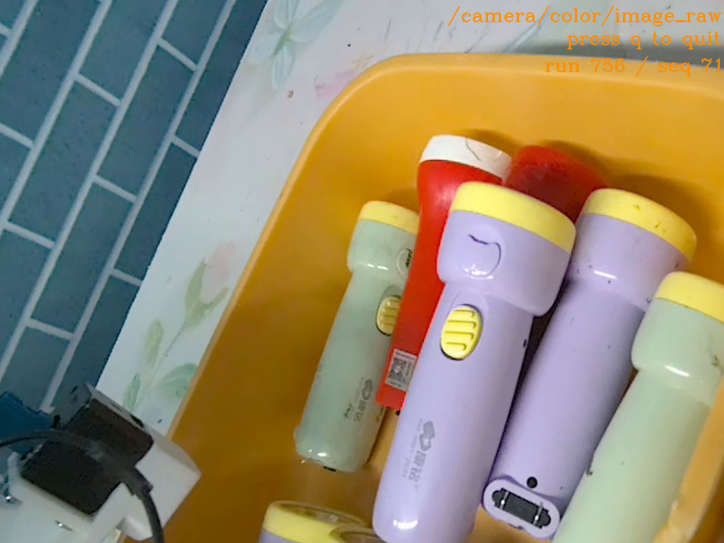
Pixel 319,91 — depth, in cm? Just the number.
52.7
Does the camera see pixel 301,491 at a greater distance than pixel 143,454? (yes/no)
yes
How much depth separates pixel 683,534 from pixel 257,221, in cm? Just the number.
37.7
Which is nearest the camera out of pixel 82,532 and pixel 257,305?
pixel 82,532
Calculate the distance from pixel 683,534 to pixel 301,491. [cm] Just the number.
24.5
